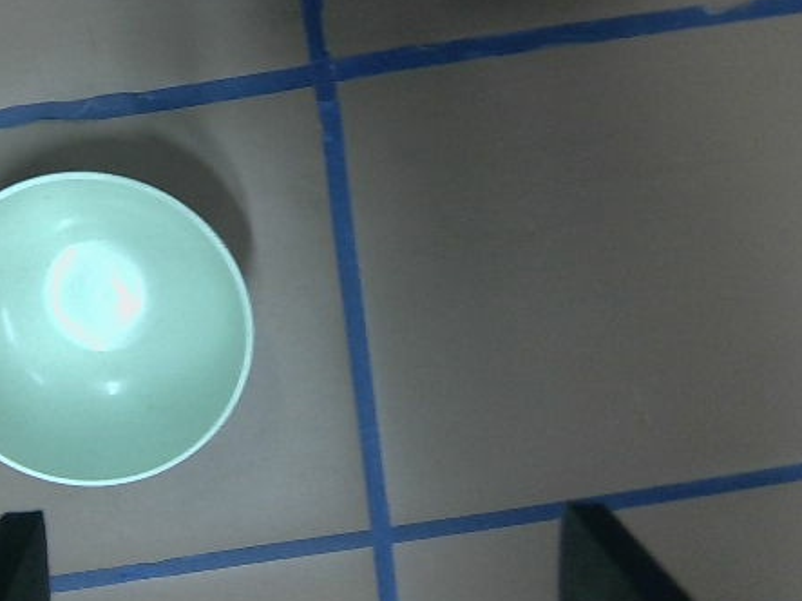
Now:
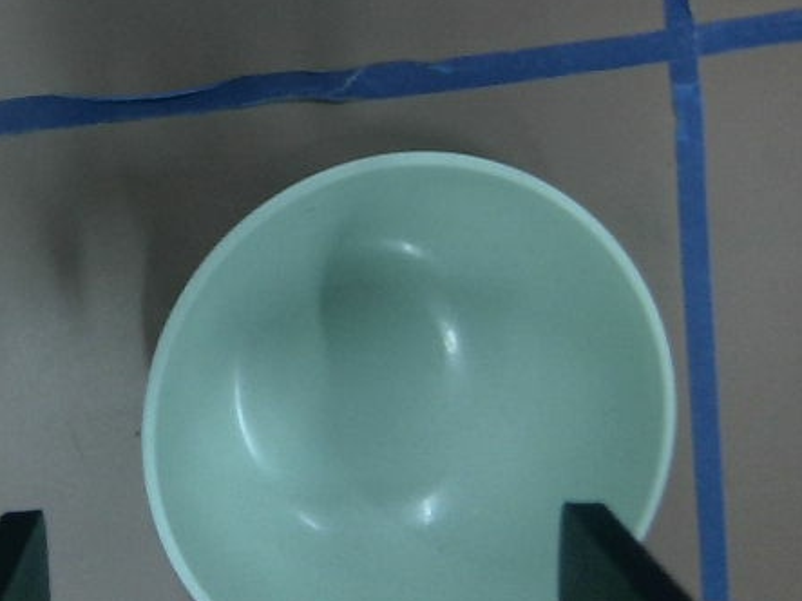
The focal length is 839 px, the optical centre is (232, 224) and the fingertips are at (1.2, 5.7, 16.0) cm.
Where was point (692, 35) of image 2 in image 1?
[330, 67]
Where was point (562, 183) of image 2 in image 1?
[241, 171]
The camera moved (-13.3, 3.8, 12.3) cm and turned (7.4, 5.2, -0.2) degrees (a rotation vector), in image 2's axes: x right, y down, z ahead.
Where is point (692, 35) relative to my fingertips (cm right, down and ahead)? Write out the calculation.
Match in image 1: (330, 67)
Lens distortion: small
Corrected for the turn = (330, 67) rotated by (-7.4, -5.2, 0.2) degrees = (253, 178)
Parallax in x = 253 - 692 = -439 px
Pixels from centre = 253 - 232 = 21 px
Depth = (focal length * move right - pixels from centre * move ahead) / parallax = (839 * (-13.3) - 21 * 12.3) / (-439) = (-11158.7 - 258.3) / (-439) = -11417 / (-439) = 26.0 cm
Right of the camera = (x - centre x) * depth / focal length = (692 - 232) * 26.0 / 839 = 14.3 cm
Down from the camera = (y - centre y) * depth / focal length = (35 - 224) * 26.0 / 839 = -5.9 cm
Offset = (right, down, depth) - fingertips = (14.3, -5.9, 26.0) - (1.2, 5.7, 16.0) = (13.1, -11.6, 10.0) cm
Between the fingers? no
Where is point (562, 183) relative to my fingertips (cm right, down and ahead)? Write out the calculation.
Match in image 1: (241, 171)
Lens distortion: small
Corrected for the turn = (241, 171) rotated by (-7.4, -5.2, 0.2) degrees = (165, 279)
Parallax in x = 165 - 562 = -397 px
Pixels from centre = 165 - 232 = -67 px
Depth = (focal length * move right - pixels from centre * move ahead) / parallax = (839 * (-13.3) - (-67) * 12.3) / (-397) = (-11158.7 - (-824.1)) / (-397) = -10334.6 / (-397) = 26.0 cm
Right of the camera = (x - centre x) * depth / focal length = (562 - 232) * 26.0 / 839 = 10.2 cm
Down from the camera = (y - centre y) * depth / focal length = (183 - 224) * 26.0 / 839 = -1.3 cm
Offset = (right, down, depth) - fingertips = (10.2, -1.3, 26.0) - (1.2, 5.7, 16.0) = (9.0, -7.0, 10.0) cm
Between the fingers? no
